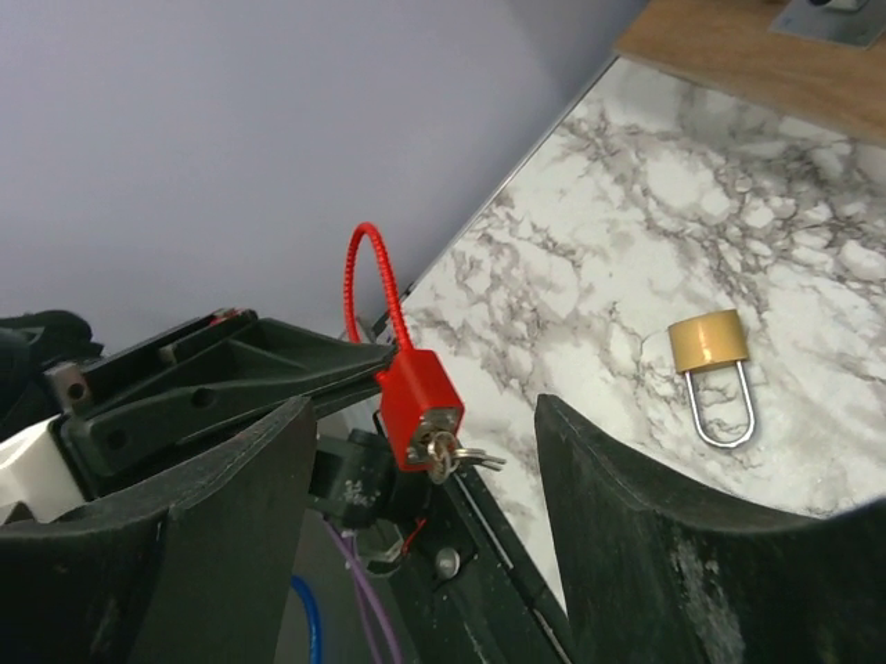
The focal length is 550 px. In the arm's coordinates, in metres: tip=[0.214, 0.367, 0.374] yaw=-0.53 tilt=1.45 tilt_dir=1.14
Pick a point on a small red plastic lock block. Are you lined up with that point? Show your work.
Small red plastic lock block: at (422, 404)
Spot straight below the gripper: (738, 560)
Offset right in the image ≈ -0.020 m
Offset up in the image ≈ 0.014 m
Image right, in the arm's axes = (cos(yaw), sin(yaw)) = (cos(-0.53), sin(-0.53)) = (0.863, -0.506)
Image up, in the arm's axes = (-sin(yaw), cos(yaw)) = (0.506, 0.863)
Move = offset right × image right + offset up × image up = -0.020 × (0.863, -0.506) + 0.014 × (0.506, 0.863) = (-0.010, 0.022) m
Goal = tip + move = (0.214, 0.367) + (-0.010, 0.022) = (0.204, 0.389) m
Length of the move = √((-0.010)² + 0.022²) = 0.024 m
Lined up (within 0.02 m)? 0.024 ≥ 0.02, so no
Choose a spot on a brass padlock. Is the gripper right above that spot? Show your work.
Brass padlock: at (709, 342)
Spot straight below the gripper: (738, 560)
Offset right in the image ≈ 0.025 m, after correcting for the viewing angle (in raw pixels, the point is left of the landing spot)
Offset up in the image ≈ 0.165 m
Image right, in the arm's axes = (cos(yaw), sin(yaw)) = (cos(-0.53), sin(-0.53)) = (0.863, -0.506)
Image up, in the arm's axes = (-sin(yaw), cos(yaw)) = (0.506, 0.863)
Move = offset right × image right + offset up × image up = 0.025 × (0.863, -0.506) + 0.165 × (0.506, 0.863) = (0.105, 0.130) m
Goal = tip + move = (0.214, 0.367) + (0.105, 0.130) = (0.319, 0.497) m
Length of the move = √(0.105² + 0.130²) = 0.167 m
Lined up (within 0.02 m)? 0.167 ≥ 0.02, so no
